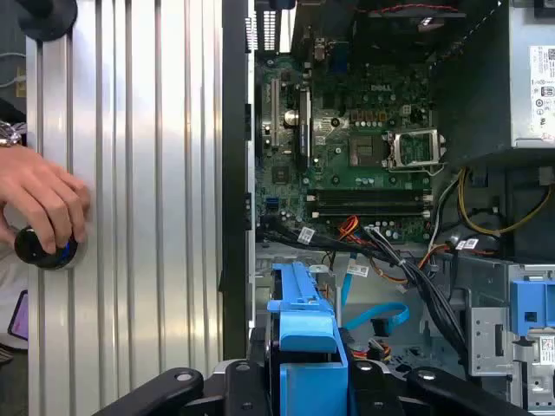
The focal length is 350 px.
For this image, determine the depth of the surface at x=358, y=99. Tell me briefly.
449 millimeters.
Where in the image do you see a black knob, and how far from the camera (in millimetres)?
x=39, y=247, 405 millimeters
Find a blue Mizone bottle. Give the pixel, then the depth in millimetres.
No blue Mizone bottle in view, so I can't say.
